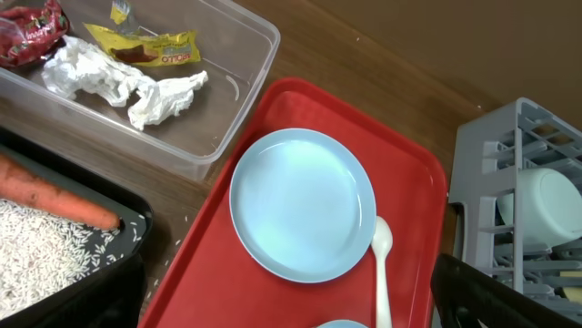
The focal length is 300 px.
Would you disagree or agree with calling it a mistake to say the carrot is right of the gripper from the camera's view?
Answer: agree
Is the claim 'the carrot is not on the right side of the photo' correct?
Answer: yes
